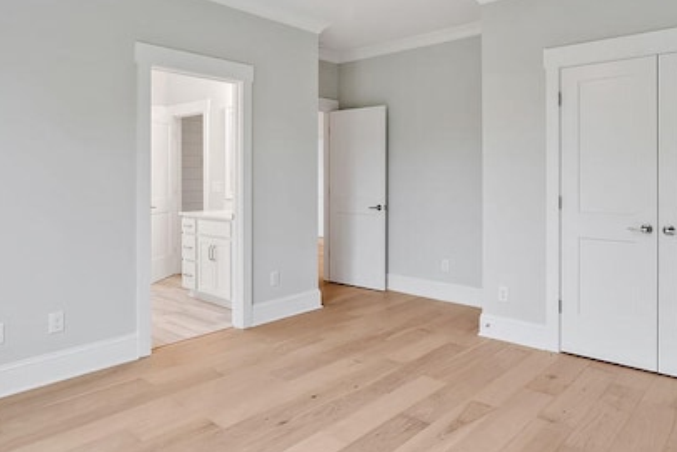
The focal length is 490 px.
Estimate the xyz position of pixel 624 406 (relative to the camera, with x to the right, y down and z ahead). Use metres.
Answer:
(1.59, 0.99, 2.75)

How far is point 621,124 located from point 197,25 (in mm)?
3155

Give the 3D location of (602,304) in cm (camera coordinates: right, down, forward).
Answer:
(182, 53, 334)

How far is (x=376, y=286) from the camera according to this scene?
5501 mm

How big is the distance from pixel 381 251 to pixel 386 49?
225cm

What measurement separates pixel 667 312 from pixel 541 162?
1257 mm

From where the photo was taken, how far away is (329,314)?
4.60m

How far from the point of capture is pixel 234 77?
3.93 metres

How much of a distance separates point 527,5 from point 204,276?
3.83 meters

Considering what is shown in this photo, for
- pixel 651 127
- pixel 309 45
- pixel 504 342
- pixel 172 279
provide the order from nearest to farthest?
pixel 651 127
pixel 504 342
pixel 309 45
pixel 172 279

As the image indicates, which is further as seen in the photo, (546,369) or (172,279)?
(172,279)

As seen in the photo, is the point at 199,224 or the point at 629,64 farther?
the point at 199,224

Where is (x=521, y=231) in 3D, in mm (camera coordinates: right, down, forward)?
(1396, 30, 3678)

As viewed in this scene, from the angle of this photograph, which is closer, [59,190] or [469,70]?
[59,190]

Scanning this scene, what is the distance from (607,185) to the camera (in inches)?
127

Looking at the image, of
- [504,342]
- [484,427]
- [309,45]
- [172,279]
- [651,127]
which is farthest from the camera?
[172,279]

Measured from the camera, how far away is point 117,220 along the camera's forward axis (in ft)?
11.1

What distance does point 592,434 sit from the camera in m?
2.47

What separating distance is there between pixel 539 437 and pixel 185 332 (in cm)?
279

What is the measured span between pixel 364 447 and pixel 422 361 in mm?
1140

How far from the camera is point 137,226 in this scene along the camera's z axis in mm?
3480

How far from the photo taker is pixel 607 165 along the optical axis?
126 inches

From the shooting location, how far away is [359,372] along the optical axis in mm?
3265
